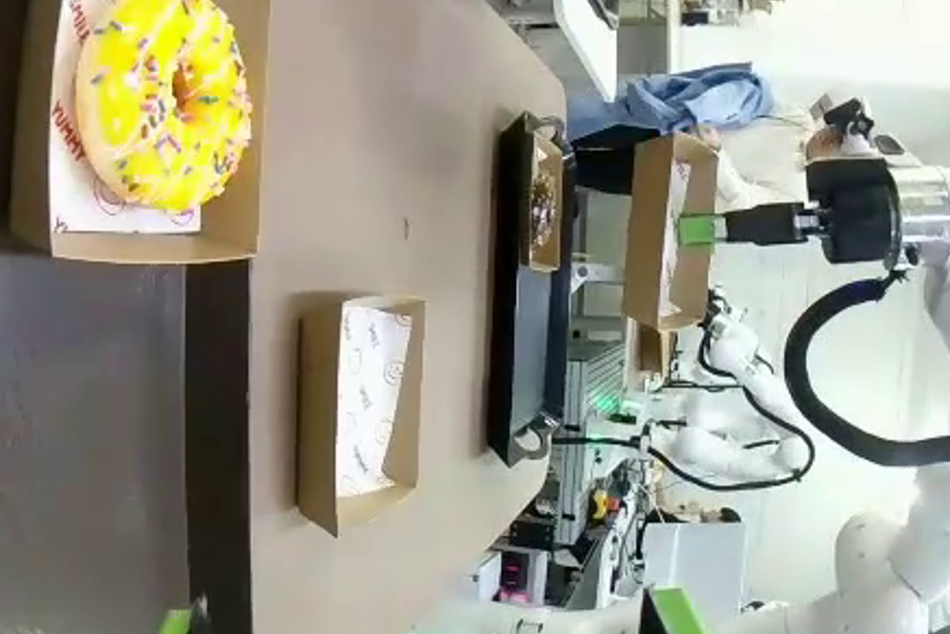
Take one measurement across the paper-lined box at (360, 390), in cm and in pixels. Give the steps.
Actual size ≈ 15.2 cm
Edge pixels: (358, 522), (362, 297)
Size in pixels = √((362 − 358)² + (522 − 297)²) = 225 px
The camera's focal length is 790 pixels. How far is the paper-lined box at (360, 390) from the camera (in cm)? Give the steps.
Distance = focal length × actual size / size in pixels = 790 × 15.2 / 225 = 53.4 cm
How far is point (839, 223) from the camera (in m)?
0.599
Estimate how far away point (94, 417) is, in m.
0.308
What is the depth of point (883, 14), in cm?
395.3
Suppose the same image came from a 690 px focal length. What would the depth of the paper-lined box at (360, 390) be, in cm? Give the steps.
Distance = focal length × actual size / size in pixels = 690 × 15.2 / 225 = 46.6 cm
